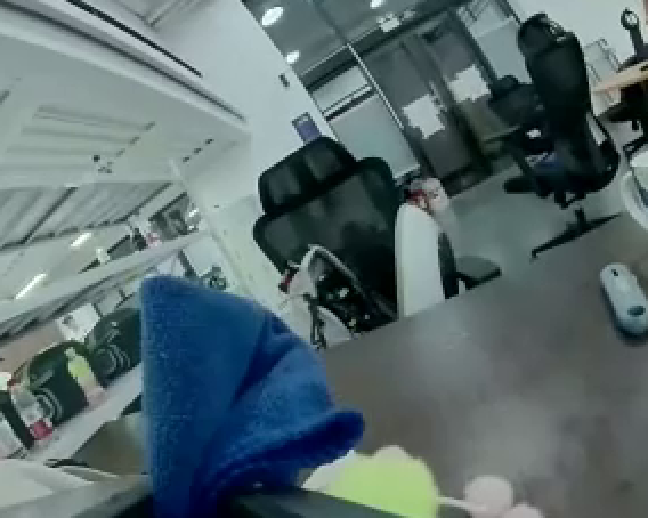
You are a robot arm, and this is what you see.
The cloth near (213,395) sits 8.4 cm from the camera.
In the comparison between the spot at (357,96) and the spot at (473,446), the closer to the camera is the spot at (473,446).
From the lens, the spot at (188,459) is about 7.5 cm away.
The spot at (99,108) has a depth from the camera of 245.2 cm.
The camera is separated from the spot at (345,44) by 510.2 cm.
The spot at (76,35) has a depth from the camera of 159.6 cm.
